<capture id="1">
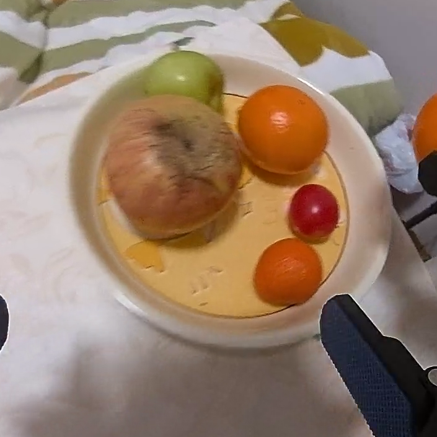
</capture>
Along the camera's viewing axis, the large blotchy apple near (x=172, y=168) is 6.6 in out.
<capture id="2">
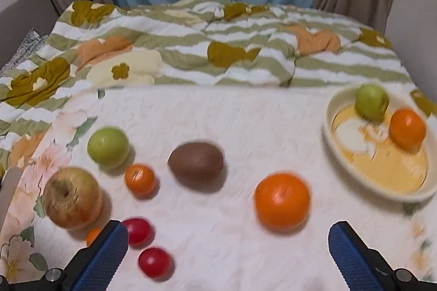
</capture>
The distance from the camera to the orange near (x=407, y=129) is 10.0 in.
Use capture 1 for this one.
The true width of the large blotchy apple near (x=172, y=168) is 2.7 in.
